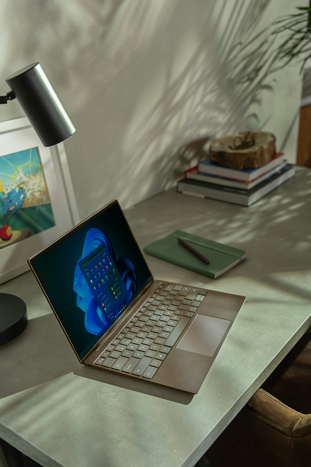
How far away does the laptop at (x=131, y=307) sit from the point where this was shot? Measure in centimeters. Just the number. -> 121.5
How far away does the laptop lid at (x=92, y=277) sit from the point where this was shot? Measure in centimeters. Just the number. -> 114.3
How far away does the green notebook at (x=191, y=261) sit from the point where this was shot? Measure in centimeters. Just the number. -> 134.8
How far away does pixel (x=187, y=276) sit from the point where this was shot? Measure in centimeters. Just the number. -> 131.8
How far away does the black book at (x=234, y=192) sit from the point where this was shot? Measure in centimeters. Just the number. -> 165.4
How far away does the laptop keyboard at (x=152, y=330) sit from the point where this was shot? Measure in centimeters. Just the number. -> 115.5
